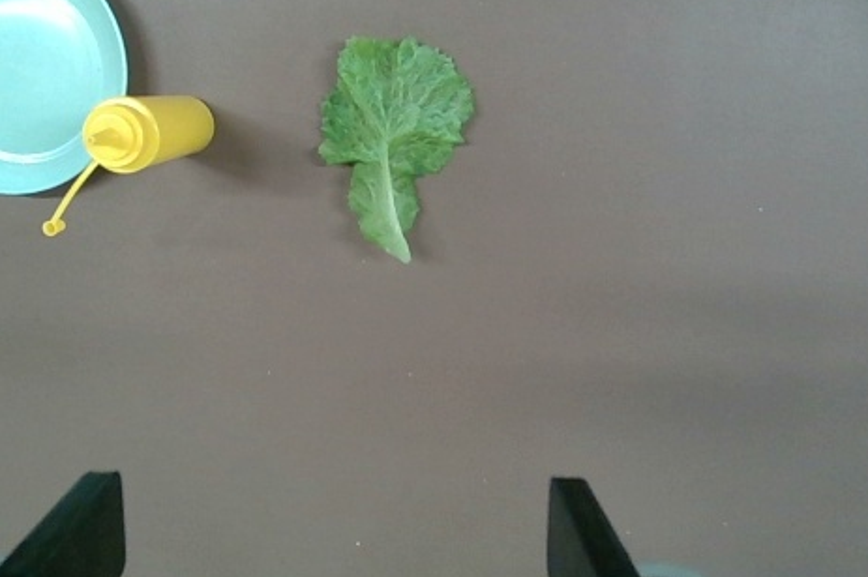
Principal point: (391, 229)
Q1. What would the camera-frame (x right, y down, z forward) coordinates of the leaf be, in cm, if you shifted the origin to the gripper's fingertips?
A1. 1.5, -15.0, 39.9

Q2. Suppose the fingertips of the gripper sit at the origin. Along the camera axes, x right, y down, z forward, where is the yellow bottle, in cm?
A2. -14.4, -11.8, 27.2

